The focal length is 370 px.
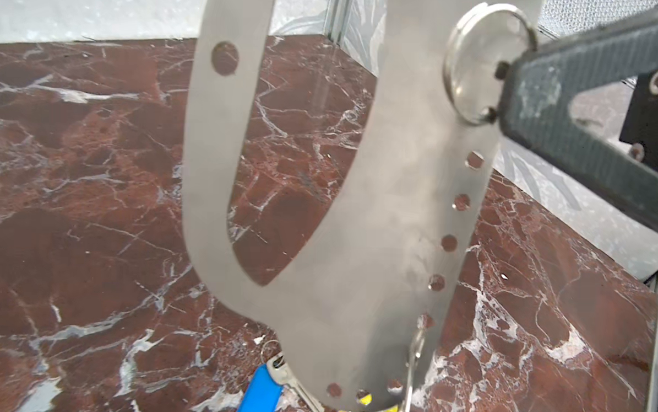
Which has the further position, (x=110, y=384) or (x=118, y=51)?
(x=118, y=51)

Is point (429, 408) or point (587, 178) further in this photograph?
point (429, 408)

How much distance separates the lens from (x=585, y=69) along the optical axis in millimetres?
73

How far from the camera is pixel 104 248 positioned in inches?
12.54

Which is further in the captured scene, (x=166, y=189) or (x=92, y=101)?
(x=92, y=101)

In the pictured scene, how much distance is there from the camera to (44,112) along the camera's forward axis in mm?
408

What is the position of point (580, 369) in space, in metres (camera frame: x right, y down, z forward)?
(0.253, 0.155, 0.327)

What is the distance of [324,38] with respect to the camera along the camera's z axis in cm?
73.2

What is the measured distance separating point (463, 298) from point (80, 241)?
1.079 ft

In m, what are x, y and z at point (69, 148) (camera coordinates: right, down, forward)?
(-0.223, -0.046, 0.382)

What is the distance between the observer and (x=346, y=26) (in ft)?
2.56

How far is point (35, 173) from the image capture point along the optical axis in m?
0.36

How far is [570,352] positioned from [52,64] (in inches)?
24.14

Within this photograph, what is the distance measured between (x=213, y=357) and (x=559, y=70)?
0.27 m

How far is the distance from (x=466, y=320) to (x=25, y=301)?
335 millimetres

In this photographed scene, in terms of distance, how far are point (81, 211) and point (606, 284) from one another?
57.3 centimetres

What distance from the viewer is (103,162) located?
0.38m

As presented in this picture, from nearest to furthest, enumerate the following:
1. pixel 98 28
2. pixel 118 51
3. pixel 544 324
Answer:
pixel 544 324 < pixel 118 51 < pixel 98 28

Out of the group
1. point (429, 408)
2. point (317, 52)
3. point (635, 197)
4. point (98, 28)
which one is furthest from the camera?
point (317, 52)

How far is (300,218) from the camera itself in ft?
1.27

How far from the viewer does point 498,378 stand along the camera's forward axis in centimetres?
30.4

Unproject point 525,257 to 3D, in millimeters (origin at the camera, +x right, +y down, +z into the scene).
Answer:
(248, 61, 428)
